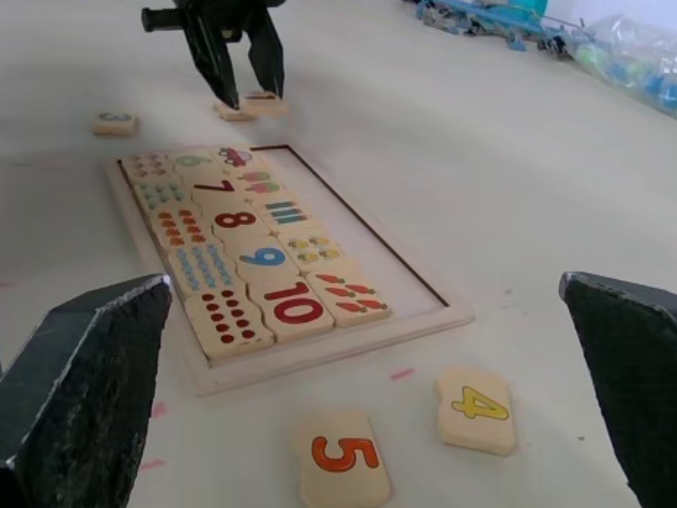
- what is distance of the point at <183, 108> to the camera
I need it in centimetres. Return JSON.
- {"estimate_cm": 43.0}
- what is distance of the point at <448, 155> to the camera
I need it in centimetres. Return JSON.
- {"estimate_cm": 41.6}
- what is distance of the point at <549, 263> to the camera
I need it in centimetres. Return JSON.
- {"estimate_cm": 30.9}
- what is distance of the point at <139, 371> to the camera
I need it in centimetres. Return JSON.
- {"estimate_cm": 8.6}
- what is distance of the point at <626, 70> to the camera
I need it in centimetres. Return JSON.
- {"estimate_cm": 64.2}
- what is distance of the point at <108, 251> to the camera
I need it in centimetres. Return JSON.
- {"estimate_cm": 26.4}
